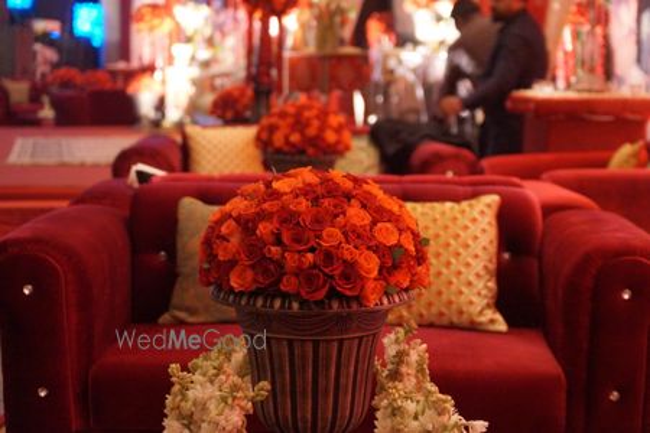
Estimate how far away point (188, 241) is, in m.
3.383
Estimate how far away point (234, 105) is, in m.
7.551
